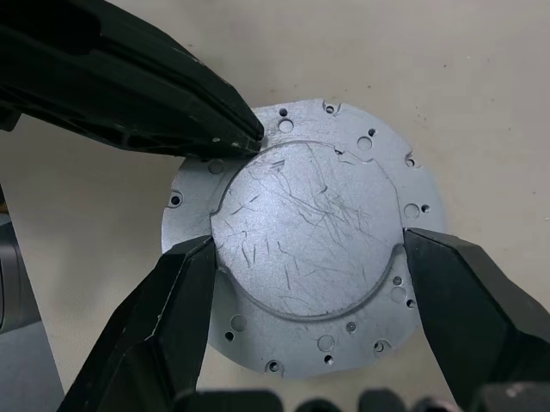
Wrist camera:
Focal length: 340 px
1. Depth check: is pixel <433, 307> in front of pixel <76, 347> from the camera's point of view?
yep
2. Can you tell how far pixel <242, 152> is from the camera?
10.1 cm
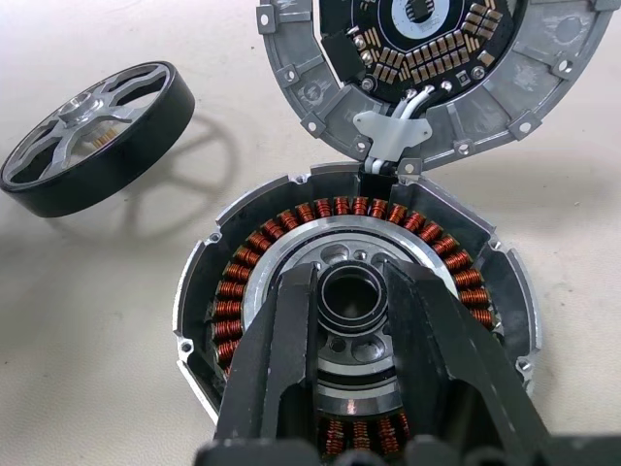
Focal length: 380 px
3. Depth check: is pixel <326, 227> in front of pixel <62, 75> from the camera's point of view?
yep
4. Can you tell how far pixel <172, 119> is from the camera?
14.5 cm
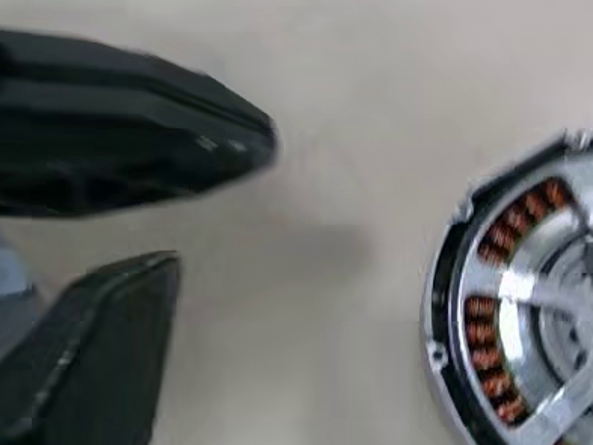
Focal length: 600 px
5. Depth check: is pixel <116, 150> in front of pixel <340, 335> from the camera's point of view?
yep
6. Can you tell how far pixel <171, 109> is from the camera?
11.8 cm
